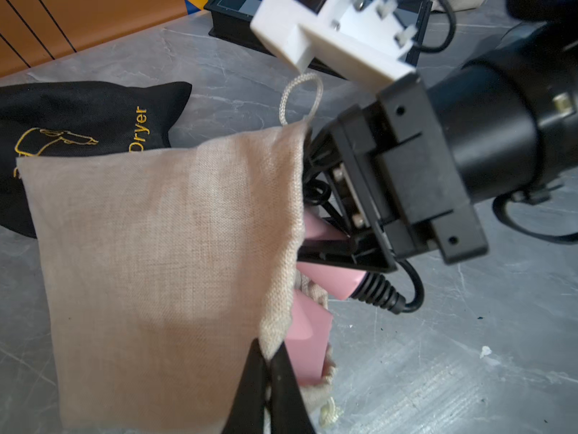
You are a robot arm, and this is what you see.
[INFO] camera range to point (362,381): 23 cm
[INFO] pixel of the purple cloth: Not in this picture
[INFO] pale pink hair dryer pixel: (330,278)
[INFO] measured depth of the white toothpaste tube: White toothpaste tube not found
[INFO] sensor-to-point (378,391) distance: 23 cm
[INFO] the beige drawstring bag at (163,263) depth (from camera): 12 cm
